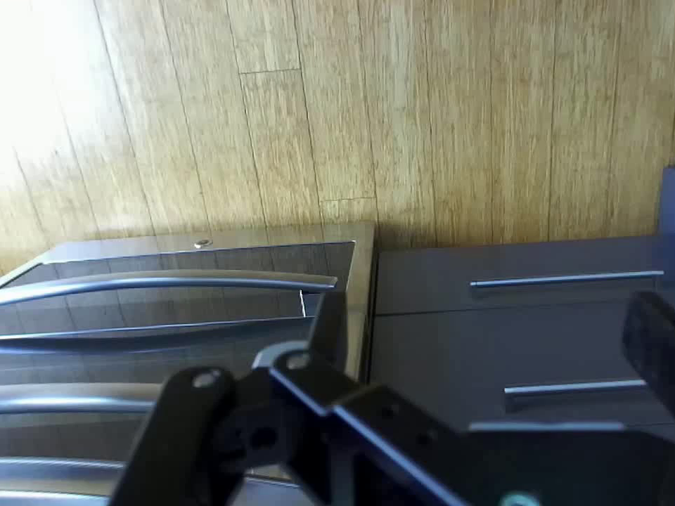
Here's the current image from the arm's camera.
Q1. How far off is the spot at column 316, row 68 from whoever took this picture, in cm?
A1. 110.5 cm.

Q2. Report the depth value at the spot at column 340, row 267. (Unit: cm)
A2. Maybe 96.4 cm.

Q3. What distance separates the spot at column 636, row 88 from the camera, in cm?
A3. It's 105.9 cm away.

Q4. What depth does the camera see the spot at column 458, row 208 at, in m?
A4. The camera is 1.199 m from the spot at column 458, row 208.

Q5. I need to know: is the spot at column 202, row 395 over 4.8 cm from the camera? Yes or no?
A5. yes

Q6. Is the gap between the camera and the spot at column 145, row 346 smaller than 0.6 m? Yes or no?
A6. no

